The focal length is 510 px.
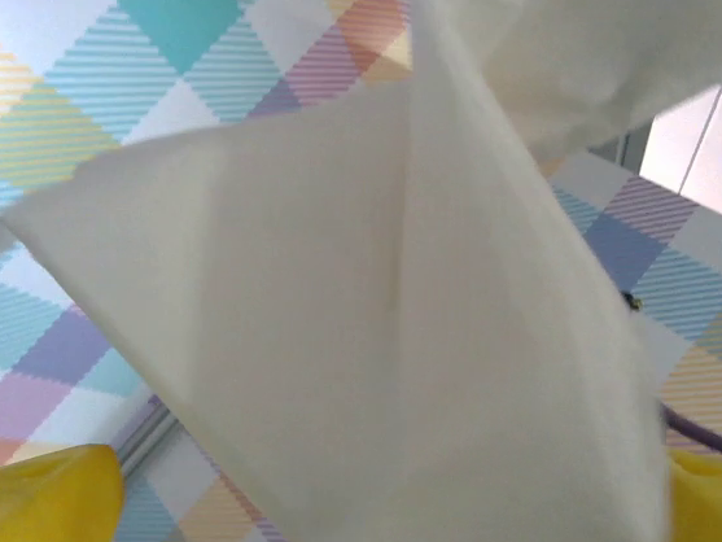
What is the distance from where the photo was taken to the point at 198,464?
724 mm

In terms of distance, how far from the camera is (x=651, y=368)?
1.910 feet

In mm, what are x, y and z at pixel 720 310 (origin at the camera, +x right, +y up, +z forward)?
(413, -46, 581)

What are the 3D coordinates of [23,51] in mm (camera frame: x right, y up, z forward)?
(-261, 170, 392)

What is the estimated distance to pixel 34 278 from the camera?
1.643 feet

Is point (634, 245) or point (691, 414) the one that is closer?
point (691, 414)

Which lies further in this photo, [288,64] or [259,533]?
[259,533]

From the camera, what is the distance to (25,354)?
1.776 ft

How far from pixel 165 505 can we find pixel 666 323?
70.5cm

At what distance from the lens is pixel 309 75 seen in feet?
1.961

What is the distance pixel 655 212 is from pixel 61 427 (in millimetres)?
802

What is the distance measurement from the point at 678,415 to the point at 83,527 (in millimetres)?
579

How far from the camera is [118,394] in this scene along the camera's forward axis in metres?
0.676

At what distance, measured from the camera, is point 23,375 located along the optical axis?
554mm

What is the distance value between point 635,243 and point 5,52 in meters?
0.678

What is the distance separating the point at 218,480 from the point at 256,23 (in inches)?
22.97

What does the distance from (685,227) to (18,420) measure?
2.727 feet

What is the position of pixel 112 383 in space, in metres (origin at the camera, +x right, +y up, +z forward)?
(-0.325, -0.146, 0.656)

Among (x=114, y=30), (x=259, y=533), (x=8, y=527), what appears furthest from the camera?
(x=259, y=533)

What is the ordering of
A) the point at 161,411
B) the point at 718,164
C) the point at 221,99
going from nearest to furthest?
1. the point at 221,99
2. the point at 161,411
3. the point at 718,164

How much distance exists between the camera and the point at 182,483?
0.721m

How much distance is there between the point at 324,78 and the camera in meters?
0.615

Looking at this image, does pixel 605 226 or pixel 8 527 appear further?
pixel 605 226
